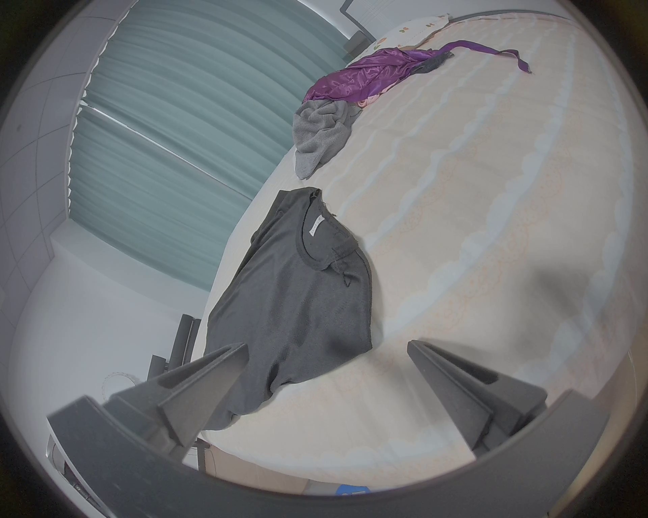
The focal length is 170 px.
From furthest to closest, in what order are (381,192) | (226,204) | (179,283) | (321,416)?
1. (179,283)
2. (226,204)
3. (381,192)
4. (321,416)

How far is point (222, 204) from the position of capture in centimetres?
158.4

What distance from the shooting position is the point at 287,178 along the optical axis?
23.11 inches

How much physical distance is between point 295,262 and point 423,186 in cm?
18.4

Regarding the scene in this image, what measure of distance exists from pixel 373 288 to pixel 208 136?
1800 millimetres

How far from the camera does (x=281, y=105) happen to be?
113.0 centimetres

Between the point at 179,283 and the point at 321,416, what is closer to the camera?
the point at 321,416

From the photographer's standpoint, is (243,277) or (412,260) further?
(243,277)

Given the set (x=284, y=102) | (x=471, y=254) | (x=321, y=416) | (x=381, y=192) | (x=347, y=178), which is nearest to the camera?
(x=471, y=254)

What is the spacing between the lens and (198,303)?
6.825 ft

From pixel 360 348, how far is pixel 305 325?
0.073 meters

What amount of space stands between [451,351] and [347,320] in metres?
0.081

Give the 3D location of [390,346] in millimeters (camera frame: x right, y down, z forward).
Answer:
(45, 59, 106)

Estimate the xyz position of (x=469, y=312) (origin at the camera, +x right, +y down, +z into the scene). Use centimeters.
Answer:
(8.2, 3.0, 7.9)

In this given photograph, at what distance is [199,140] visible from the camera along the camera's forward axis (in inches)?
44.92

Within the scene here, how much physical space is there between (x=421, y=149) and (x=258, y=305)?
327 millimetres

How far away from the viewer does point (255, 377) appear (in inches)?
7.78

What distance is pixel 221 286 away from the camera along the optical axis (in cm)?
66.5

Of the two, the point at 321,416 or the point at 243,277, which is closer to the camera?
the point at 321,416

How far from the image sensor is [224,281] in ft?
2.161

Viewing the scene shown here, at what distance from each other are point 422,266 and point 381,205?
8.4cm

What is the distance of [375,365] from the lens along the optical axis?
10.6 centimetres

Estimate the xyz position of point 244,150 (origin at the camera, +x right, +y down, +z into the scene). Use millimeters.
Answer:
(-700, -956, 1311)
